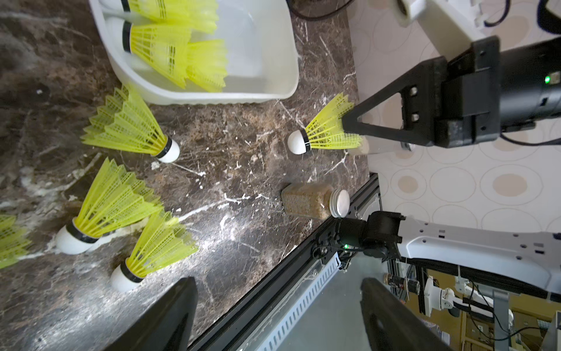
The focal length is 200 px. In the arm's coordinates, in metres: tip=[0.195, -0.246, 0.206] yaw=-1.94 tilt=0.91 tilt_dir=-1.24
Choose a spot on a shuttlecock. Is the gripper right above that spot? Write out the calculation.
Shuttlecock: pixel (164, 245)
Spot straight below the gripper: (179, 237)
Error right in the image ≈ -0.011 m
Error up in the image ≈ -0.007 m
Image right, in the arm's axes = (cos(yaw), sin(yaw)) = (cos(-1.94), sin(-1.94)) = (-0.361, -0.933)
Image up, in the arm's axes = (-sin(yaw), cos(yaw)) = (0.933, -0.361)
Move = error right · image right + error up · image up = -0.011 · (-0.361, -0.933) + (-0.007) · (0.933, -0.361) = (-0.003, 0.013) m
Target = tip + move = (0.195, -0.246) + (-0.003, 0.013) = (0.192, -0.233) m
Length of the move = √((-0.003)² + 0.013²) = 0.013 m
Lined up (within 0.02 m)? 0.013 < 0.02, so yes
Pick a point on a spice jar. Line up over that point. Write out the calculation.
Spice jar: pixel (312, 200)
Spot straight below the gripper: (179, 237)
Error right in the image ≈ 0.198 m
Error up in the image ≈ 0.026 m
Image right, in the arm's axes = (cos(yaw), sin(yaw)) = (cos(-1.94), sin(-1.94)) = (-0.361, -0.933)
Image up, in the arm's axes = (-sin(yaw), cos(yaw)) = (0.933, -0.361)
Move = error right · image right + error up · image up = 0.198 · (-0.361, -0.933) + 0.026 · (0.933, -0.361) = (-0.047, -0.194) m
Target = tip + move = (0.195, -0.246) + (-0.047, -0.194) = (0.148, -0.440) m
Length of the move = √((-0.047)² + (-0.194)²) = 0.200 m
Already lined up (within 0.02 m)? 0.200 ≥ 0.02, so no
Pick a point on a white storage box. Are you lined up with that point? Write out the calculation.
White storage box: pixel (254, 23)
Spot straight below the gripper: (179, 237)
Error right in the image ≈ 0.124 m
Error up in the image ≈ 0.305 m
Image right, in the arm's axes = (cos(yaw), sin(yaw)) = (cos(-1.94), sin(-1.94)) = (-0.361, -0.933)
Image up, in the arm's axes = (-sin(yaw), cos(yaw)) = (0.933, -0.361)
Move = error right · image right + error up · image up = 0.124 · (-0.361, -0.933) + 0.305 · (0.933, -0.361) = (0.240, -0.226) m
Target = tip + move = (0.195, -0.246) + (0.240, -0.226) = (0.435, -0.472) m
Length of the move = √(0.240² + (-0.226)²) = 0.330 m
Lined up (within 0.02 m)? 0.330 ≥ 0.02, so no
